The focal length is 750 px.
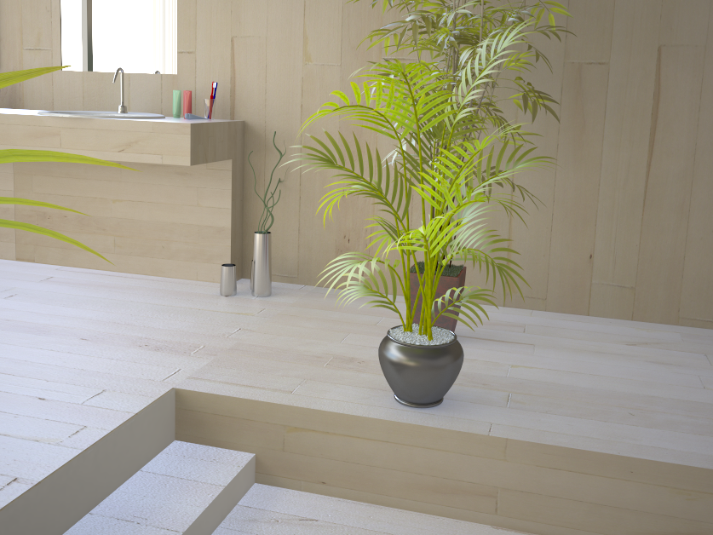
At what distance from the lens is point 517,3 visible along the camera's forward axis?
312 cm

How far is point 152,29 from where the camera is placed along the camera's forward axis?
361cm

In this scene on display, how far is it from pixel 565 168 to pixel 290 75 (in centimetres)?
132

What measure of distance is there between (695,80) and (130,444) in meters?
2.51

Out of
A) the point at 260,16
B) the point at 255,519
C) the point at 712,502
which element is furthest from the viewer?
the point at 260,16

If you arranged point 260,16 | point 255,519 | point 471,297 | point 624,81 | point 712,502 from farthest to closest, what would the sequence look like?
point 260,16 > point 624,81 > point 471,297 > point 255,519 > point 712,502

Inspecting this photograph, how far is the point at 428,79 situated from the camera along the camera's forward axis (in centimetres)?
195

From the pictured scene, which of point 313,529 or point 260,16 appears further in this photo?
point 260,16

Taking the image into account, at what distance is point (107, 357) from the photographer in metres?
2.61

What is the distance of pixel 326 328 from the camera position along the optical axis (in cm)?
301

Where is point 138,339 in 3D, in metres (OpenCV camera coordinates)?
(-0.80, 0.26, 2.80)

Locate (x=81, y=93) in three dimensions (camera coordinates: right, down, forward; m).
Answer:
(-1.40, -0.88, 3.79)

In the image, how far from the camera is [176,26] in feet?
11.7

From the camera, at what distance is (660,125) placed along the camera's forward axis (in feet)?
10.1

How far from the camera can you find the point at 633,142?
3113 mm

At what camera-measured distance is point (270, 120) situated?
354 centimetres

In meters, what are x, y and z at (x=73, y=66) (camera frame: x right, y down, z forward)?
(-1.43, -1.02, 3.78)

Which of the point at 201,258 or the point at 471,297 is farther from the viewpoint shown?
the point at 201,258

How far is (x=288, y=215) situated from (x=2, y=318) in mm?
1304

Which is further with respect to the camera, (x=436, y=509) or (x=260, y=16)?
(x=260, y=16)

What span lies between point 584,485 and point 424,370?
0.52 meters

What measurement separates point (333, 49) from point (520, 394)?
181 centimetres

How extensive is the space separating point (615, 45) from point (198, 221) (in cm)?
203
